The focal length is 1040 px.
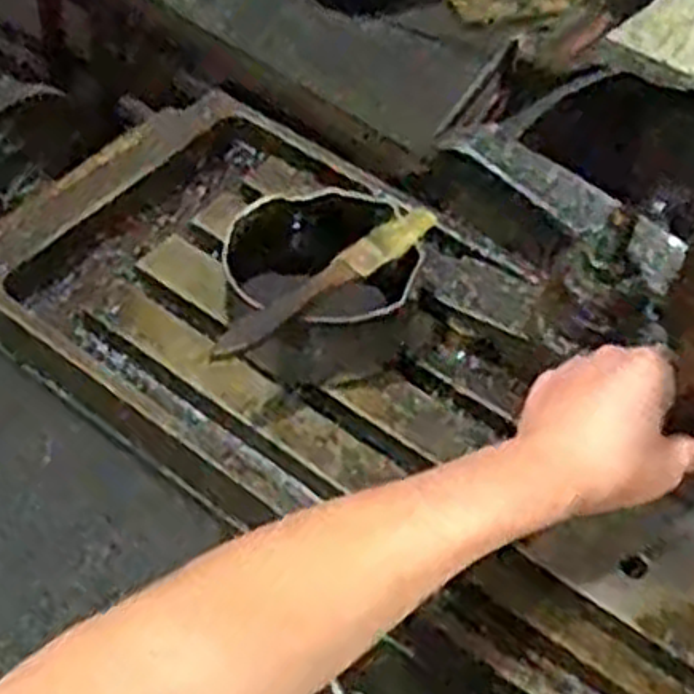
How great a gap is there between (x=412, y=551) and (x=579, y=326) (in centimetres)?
18.4

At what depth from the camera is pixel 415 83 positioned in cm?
165.7

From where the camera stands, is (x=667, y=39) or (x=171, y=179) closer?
(x=171, y=179)

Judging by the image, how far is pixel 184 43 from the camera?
1669 millimetres

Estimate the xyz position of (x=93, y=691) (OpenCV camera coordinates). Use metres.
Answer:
(-0.077, 0.104, 0.320)

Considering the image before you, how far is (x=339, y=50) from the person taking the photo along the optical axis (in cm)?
162.4

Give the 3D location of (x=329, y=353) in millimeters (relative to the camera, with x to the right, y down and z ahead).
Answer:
(-10, 3, 584)

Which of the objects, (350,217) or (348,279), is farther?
(350,217)

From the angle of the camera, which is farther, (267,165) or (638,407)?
(267,165)

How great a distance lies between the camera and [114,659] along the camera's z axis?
1.077ft

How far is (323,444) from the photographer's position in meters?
0.564

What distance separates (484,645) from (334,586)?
15.1cm

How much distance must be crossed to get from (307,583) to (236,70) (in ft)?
4.621

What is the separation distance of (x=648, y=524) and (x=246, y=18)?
1285 mm

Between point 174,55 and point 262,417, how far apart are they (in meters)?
1.245

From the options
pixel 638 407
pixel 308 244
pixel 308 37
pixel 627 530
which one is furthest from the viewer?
pixel 308 37

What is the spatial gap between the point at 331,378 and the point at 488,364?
0.308ft

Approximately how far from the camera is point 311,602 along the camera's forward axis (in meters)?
0.374

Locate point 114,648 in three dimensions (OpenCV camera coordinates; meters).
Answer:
(-0.073, 0.094, 0.330)

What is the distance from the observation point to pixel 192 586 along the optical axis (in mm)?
354

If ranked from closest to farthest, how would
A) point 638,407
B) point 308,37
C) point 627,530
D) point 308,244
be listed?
1. point 638,407
2. point 627,530
3. point 308,244
4. point 308,37

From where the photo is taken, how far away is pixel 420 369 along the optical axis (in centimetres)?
60.2

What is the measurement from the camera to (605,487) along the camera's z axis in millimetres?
470
